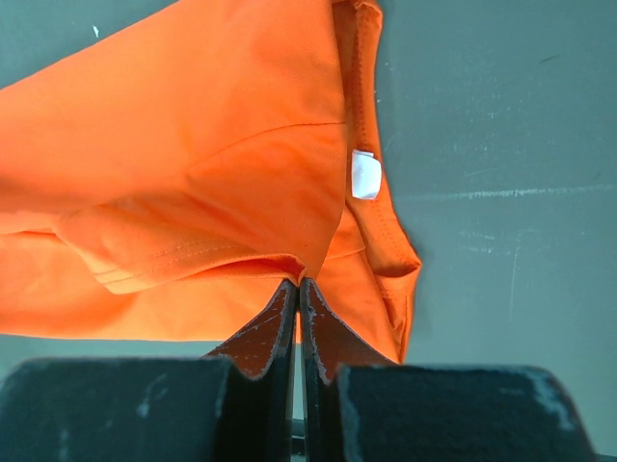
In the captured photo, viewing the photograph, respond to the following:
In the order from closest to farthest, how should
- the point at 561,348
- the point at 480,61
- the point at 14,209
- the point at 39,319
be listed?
the point at 480,61
the point at 561,348
the point at 14,209
the point at 39,319

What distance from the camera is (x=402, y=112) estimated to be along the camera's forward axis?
0.208 metres

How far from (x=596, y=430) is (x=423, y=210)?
18.4 centimetres

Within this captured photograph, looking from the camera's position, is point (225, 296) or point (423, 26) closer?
point (423, 26)

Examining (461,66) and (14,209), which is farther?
(14,209)

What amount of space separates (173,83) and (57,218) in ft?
0.404

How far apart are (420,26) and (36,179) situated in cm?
26.9

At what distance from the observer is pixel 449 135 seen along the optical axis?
0.206 metres

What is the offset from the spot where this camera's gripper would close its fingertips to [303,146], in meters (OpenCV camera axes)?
(0.001, -0.067, 0.054)

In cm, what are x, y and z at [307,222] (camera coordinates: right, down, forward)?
(-0.1, -0.6, 19.2)

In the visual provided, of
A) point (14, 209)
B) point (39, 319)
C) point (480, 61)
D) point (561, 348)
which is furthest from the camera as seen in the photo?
point (39, 319)

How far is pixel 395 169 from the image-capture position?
219 millimetres

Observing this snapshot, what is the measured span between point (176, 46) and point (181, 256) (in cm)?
12.1

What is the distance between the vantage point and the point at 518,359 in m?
0.238

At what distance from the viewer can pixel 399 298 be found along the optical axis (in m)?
0.230

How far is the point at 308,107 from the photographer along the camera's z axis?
0.195 meters

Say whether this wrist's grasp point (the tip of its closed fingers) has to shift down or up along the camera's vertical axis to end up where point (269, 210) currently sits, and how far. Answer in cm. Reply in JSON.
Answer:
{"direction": "up", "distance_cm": 3.3}

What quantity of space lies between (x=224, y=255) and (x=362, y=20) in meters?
0.141

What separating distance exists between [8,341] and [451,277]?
418mm

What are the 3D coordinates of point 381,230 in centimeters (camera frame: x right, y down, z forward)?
(4.4, -0.2, 22.6)

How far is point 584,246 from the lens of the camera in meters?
0.207

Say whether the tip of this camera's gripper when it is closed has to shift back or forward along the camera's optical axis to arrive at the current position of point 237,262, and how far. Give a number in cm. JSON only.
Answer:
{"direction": "forward", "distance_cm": 4.5}

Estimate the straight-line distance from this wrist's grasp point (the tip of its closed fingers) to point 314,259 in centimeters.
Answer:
3.5

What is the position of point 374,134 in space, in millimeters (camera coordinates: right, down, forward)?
(37, -56, 212)

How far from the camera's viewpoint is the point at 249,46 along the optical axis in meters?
0.195

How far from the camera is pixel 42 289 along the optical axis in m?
0.317
